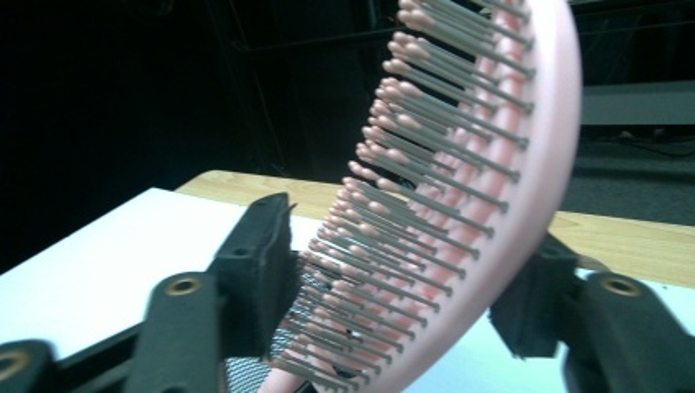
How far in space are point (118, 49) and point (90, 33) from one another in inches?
3.08

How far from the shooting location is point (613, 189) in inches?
53.95

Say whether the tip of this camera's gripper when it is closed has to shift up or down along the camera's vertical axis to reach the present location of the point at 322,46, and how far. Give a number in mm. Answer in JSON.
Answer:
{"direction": "up", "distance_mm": 462}

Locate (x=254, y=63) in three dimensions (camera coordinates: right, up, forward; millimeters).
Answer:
(-335, 487, 1298)

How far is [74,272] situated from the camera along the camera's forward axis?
0.38 meters

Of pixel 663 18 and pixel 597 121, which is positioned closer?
pixel 663 18

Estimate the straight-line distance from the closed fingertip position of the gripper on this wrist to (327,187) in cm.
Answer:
36.6

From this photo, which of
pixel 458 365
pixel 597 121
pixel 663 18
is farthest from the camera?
pixel 597 121

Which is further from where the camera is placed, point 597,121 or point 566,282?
point 597,121

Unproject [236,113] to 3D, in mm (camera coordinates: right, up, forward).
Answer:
(-419, 315, 1356)

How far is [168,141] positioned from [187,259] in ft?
3.37

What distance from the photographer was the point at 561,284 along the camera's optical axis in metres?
0.07

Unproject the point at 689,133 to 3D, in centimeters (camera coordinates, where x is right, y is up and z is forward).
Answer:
(135.3, 24.9, 140.1)

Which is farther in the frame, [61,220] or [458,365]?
[61,220]

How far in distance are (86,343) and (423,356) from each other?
335 mm

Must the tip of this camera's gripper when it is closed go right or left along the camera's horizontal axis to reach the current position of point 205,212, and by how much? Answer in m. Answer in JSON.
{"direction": "left", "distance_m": 0.185}

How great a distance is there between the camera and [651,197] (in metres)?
1.29

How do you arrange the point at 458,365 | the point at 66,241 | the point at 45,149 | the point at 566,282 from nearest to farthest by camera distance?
the point at 566,282, the point at 458,365, the point at 66,241, the point at 45,149

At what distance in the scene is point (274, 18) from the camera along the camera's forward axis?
1.32 m

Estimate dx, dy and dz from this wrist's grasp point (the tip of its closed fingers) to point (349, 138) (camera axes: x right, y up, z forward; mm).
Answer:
(5, 251, 1394)

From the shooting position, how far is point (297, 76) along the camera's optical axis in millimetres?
1359

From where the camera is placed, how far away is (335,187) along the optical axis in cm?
47.2

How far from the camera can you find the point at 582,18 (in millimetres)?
738

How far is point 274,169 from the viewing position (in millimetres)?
1497

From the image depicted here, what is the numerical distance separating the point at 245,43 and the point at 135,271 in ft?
3.63

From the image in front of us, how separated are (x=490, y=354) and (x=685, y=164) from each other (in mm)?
1759

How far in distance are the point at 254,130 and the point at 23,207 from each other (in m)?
0.73
